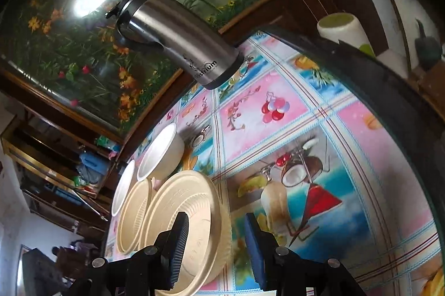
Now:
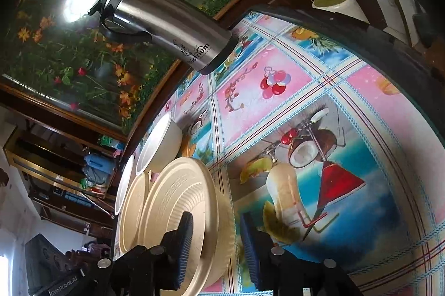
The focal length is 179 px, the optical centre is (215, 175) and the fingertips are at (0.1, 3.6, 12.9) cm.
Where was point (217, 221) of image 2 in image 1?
[219, 227]
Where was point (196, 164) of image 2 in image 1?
[203, 177]
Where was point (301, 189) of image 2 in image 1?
[289, 204]
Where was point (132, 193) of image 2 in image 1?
[132, 198]
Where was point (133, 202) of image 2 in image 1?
[131, 206]
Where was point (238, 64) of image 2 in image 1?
[242, 85]
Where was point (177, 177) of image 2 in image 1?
[181, 187]
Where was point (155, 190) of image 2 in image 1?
[158, 197]
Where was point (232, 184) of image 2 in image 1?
[230, 197]
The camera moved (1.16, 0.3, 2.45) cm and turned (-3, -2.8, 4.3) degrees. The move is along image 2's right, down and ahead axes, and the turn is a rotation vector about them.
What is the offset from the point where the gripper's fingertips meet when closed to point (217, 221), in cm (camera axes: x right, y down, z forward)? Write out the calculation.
Match in image 1: (219, 227)
Lens distortion: small
Corrected for the turn = (219, 227) rotated by (3, 2.8, -4.3) degrees = (231, 216)
Disparity in x = 231 − 217 = 14 px
Pixels from centre = 231 − 215 = 16 px
Depth = (focal length × move right − pixels from centre × move ahead) ÷ disparity = (179 × 1.16 − 16 × 2.45) ÷ 14 = (207.64 − 39.2) ÷ 14 = 168.44 ÷ 14 = 12.0 cm
Right of the camera = (x − centre x) × depth ÷ focal length = (217 − 215) × 12.0 ÷ 179 = 0.1 cm
Down from the camera = (y − centre y) × depth ÷ focal length = (221 − 175) × 12.0 ÷ 179 = 3.1 cm
From the fingertips = (right, down, depth) − fingertips = (0.1, 3.1, 12.0) − (0.1, 3.6, 12.9) = (0.0, -0.5, -0.9) cm
Between the fingers? yes
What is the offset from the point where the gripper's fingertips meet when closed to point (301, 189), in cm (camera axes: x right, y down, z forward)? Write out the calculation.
Match in image 1: (289, 204)
Lens distortion: small
Corrected for the turn = (289, 204) rotated by (3, 2.8, -4.3) degrees = (301, 189)
Disparity in x = 301 − 301 = 0 px, too small to triangulate
Depth by eye ≈ 11.5 cm
Right of the camera ≈ 6.0 cm
Down from the camera ≈ 1.0 cm
From the fingertips = (right, down, depth) − fingertips = (6.0, 1.0, 11.5) − (0.1, 3.6, 12.9) = (5.9, -2.6, -1.4) cm
Between the fingers? no
